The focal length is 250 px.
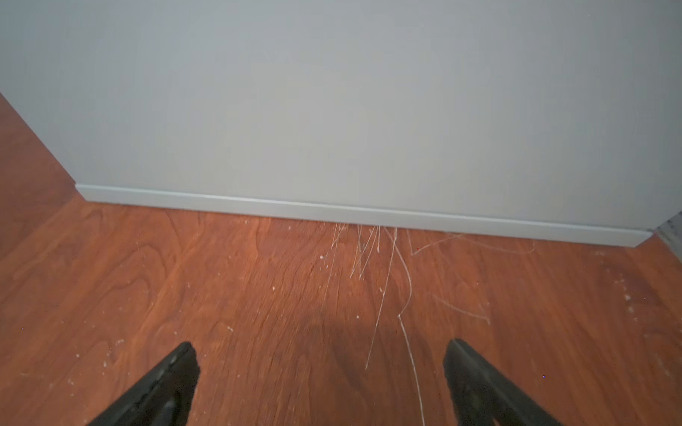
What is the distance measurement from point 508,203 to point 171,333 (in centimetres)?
28.0

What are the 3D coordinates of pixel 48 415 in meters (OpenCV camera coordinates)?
(-0.171, 0.112, 0.134)

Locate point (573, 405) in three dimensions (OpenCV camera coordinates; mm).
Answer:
(142, 111, 169)

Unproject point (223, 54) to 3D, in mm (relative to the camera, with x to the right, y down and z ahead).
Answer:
(-71, -89, 144)

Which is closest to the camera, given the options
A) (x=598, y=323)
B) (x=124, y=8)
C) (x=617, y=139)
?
(x=124, y=8)

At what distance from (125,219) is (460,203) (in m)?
0.310

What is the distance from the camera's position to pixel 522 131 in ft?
0.586

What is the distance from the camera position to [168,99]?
16.3 cm

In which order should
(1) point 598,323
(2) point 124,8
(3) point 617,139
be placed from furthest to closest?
(1) point 598,323 → (3) point 617,139 → (2) point 124,8

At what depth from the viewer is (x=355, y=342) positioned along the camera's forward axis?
179 mm

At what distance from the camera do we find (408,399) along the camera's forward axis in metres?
0.160

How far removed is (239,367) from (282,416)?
0.039 m

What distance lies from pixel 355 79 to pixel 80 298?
0.250m

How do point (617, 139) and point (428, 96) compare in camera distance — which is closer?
point (428, 96)

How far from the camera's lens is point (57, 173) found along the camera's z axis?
0.846ft

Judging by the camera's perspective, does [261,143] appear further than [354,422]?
Yes

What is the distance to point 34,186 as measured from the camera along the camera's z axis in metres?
0.243

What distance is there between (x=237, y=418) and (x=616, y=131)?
29.1 cm

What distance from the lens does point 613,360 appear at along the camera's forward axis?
0.622 ft

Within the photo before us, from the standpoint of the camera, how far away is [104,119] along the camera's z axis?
17.4cm

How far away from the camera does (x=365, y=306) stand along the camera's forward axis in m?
0.196

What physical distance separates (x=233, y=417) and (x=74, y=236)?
21.2 centimetres

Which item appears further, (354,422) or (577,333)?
(577,333)
